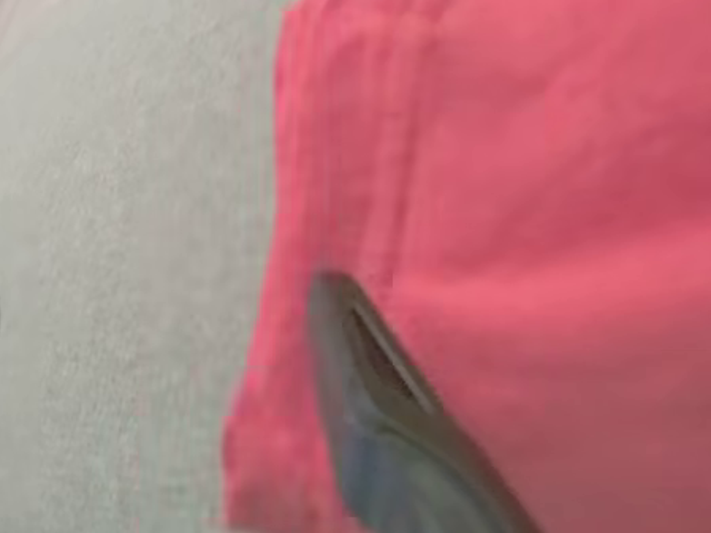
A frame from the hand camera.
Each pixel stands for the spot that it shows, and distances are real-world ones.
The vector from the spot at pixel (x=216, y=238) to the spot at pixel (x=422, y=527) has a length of 15 cm.
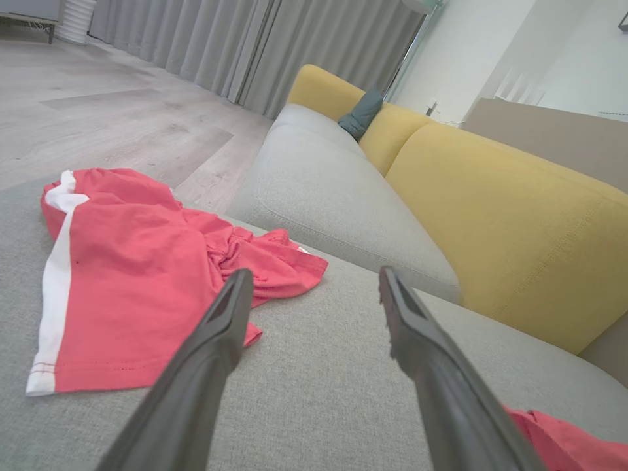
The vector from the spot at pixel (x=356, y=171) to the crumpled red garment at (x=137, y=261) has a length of 98 cm.
